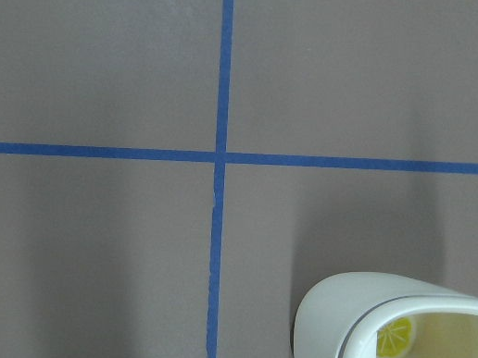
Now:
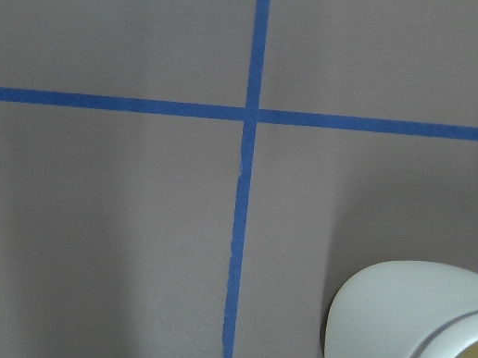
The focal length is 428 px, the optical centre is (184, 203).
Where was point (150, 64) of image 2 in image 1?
[137, 120]
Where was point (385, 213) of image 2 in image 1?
[337, 233]
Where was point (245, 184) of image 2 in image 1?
[219, 214]
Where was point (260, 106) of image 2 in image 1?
[227, 150]
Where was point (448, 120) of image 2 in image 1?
[382, 155]
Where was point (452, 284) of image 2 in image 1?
[382, 285]
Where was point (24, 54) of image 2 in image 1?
[36, 116]
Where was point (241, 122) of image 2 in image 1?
[212, 163]
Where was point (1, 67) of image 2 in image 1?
[17, 127]
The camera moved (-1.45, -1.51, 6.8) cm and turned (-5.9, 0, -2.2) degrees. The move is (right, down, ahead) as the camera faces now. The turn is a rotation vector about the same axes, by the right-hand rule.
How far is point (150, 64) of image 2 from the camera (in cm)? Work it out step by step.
In image 1: (137, 120)
Lens distortion: small
Without the rotation = (137, 120) rotated by (5.9, 0, 2.2) degrees = (140, 71)
Shift in x = 140 - 150 = -10 px
Pixels from centre = 140 - 184 = -44 px
Depth = (focal length · move right - pixels from centre · move ahead) / shift = (428 · (-1.45) - (-44) · 6.8) / (-10) = (-620.6 - (-299.2)) / (-10) = -321.4 / (-10) = 32.1 cm
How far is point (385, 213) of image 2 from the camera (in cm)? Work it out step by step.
In image 1: (337, 233)
Lens distortion: small
Without the rotation = (337, 233) rotated by (5.9, 0, 2.2) degrees = (336, 195)
Shift in x = 336 - 385 = -49 px
Pixels from centre = 336 - 184 = 152 px
Depth = (focal length · move right - pixels from centre · move ahead) / shift = (428 · (-1.45) - 152 · 6.8) / (-49) = (-620.6 - 1033.6) / (-49) = -1654.2 / (-49) = 33.8 cm
